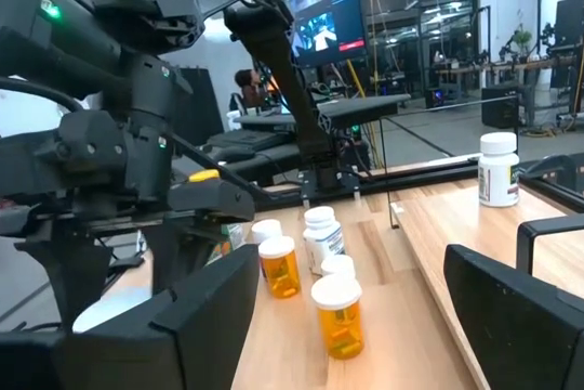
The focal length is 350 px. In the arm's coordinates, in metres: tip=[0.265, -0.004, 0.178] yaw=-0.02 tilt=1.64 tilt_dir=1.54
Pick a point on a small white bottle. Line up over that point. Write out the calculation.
Small white bottle: at (500, 160)
Spot straight below the gripper: below the image
Offset right in the image ≈ 0.210 m
Offset up in the image ≈ 0.348 m
Image right, in the arm's axes = (cos(yaw), sin(yaw)) = (cos(-0.02), sin(-0.02)) = (1.000, -0.020)
Image up, in the arm's axes = (-sin(yaw), cos(yaw)) = (0.020, 1.000)
Move = offset right × image right + offset up × image up = 0.210 × (1.000, -0.020) + 0.348 × (0.020, 1.000) = (0.217, 0.344) m
New position = tip + move = (0.265, -0.004) + (0.217, 0.344) = (0.482, 0.340) m
Length of the move = √(0.217² + 0.344²) = 0.407 m
Lined up already (within 0.02 m)? 0.407 ≥ 0.02, so no
